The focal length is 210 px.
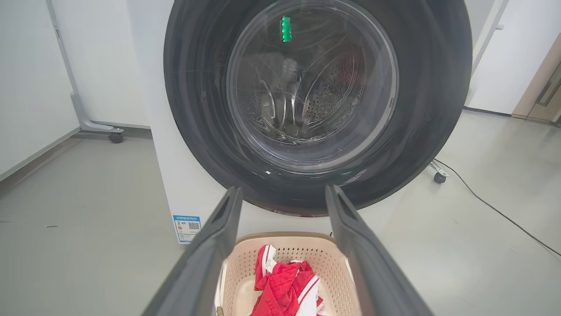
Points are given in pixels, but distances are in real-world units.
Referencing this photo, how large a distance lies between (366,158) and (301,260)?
0.294 meters

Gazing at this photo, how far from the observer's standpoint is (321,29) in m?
0.344

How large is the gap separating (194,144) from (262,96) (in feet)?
0.512

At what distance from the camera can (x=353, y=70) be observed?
15.05 inches

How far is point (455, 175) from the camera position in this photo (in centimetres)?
116.9

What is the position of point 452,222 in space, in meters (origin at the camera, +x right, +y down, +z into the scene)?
(0.679, 0.209, 0.829)

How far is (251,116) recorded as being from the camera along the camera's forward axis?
0.426 meters

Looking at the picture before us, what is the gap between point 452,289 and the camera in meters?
0.584

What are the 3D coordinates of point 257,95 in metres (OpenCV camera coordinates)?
(-0.044, -0.142, 0.414)

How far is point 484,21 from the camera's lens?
0.322m

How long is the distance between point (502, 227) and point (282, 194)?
3.334 ft

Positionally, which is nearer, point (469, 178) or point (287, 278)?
point (287, 278)

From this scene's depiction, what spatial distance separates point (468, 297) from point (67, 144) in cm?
156.7

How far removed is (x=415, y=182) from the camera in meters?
1.041

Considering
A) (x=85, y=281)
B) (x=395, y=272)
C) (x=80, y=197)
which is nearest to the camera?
(x=395, y=272)

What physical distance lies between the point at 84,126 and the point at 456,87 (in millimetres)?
1262

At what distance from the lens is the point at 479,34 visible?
0.337 meters

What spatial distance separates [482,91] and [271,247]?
3269mm

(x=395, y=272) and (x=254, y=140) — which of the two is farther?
(x=254, y=140)

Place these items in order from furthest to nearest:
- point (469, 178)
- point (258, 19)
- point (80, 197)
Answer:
1. point (469, 178)
2. point (80, 197)
3. point (258, 19)

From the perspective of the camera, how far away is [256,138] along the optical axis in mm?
442

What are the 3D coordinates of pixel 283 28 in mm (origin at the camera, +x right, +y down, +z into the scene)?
(4, -231, 346)

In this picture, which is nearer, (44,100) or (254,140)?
(254,140)
